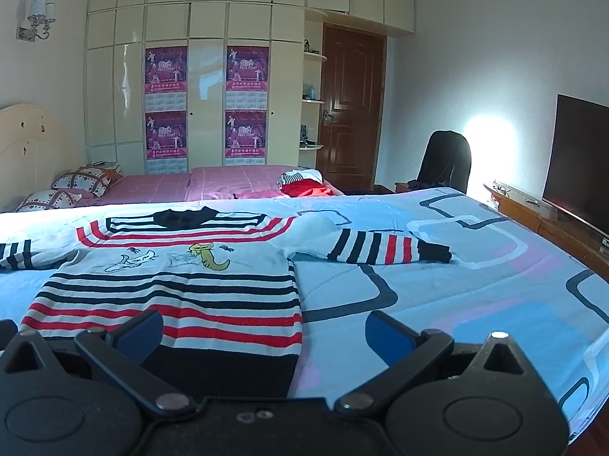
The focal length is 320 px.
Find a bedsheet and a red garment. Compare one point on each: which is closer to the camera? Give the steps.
Bedsheet: pixel (507, 280), depth ≈ 47.7 cm
Red garment: pixel (305, 188), depth ≈ 174.4 cm
Comparison: 47.7 < 174.4
Closer to the camera: bedsheet
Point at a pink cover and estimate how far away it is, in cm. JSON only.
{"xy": [165, 188], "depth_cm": 198.3}
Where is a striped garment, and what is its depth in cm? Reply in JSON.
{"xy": [219, 275], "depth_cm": 49.2}
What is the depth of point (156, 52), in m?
2.310
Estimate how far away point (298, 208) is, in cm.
82.5
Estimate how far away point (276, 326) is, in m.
0.384
